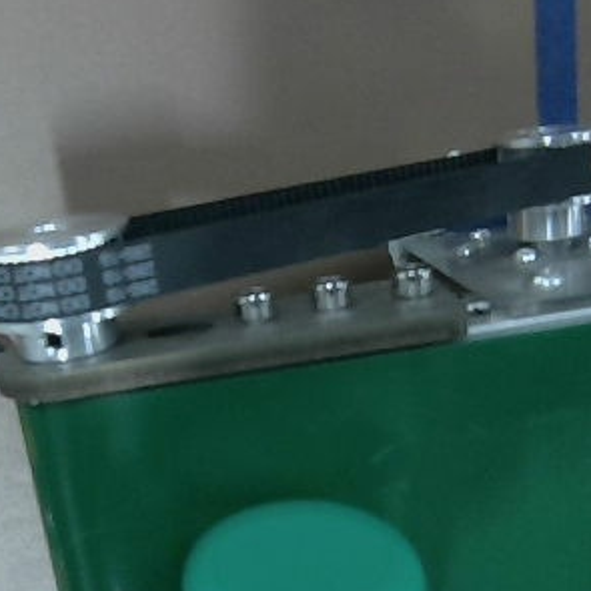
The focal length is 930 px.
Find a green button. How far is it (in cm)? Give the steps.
Location: (293, 579)
Opposite edges: (183, 580), (423, 580)
Span in pixels = 423 - 183 = 240 px
Actual span ≈ 4.1 cm
Depth = focal length * actual span / span in pixels = 930 * 4.1 / 240 = 15.9 cm
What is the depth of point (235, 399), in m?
0.161
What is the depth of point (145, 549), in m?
0.169
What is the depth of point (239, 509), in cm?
16.9
